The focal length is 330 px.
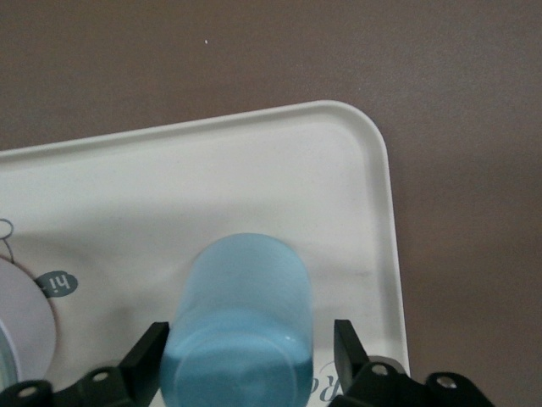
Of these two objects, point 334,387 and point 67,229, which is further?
point 334,387

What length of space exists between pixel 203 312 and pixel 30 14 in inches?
7.14

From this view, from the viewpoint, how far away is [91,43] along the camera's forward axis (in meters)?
0.176

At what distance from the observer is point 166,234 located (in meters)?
0.190

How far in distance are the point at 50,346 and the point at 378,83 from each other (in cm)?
23.4

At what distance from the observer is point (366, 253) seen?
0.196 m

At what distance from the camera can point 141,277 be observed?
0.193 meters

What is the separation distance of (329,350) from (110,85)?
0.202m

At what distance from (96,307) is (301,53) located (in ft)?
0.618

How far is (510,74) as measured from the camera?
18.7 cm

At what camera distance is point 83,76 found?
17.8 cm

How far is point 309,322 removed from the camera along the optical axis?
15.1 cm

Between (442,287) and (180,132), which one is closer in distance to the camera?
(180,132)

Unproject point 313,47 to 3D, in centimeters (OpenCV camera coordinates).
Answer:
(2.2, -8.9, 18.1)

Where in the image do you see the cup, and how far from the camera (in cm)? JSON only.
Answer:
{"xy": [240, 315], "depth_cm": 11.8}

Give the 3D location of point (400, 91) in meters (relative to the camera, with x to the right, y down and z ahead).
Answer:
(0.073, -0.066, 0.186)

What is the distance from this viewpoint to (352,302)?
200mm
